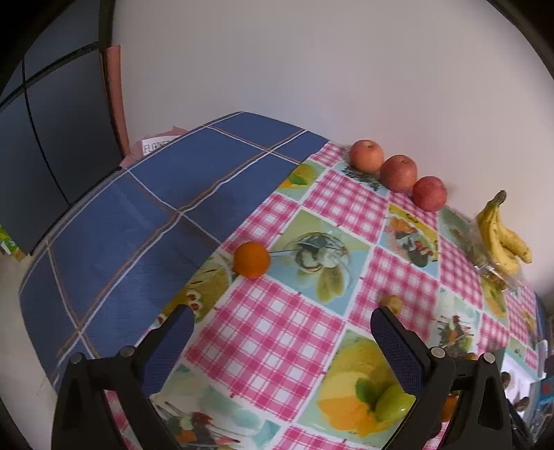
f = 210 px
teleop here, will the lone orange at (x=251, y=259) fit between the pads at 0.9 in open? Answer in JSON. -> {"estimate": false}
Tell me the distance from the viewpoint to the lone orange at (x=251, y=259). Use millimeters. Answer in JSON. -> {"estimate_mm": 212}
